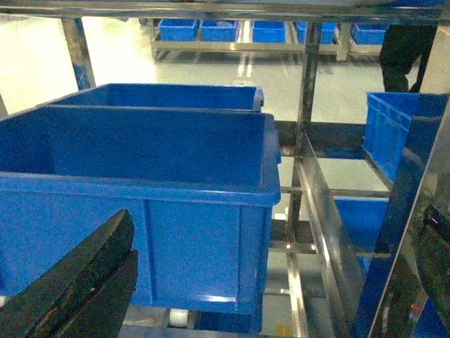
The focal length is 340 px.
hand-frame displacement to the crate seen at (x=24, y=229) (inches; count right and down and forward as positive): [-11, 9, 9]
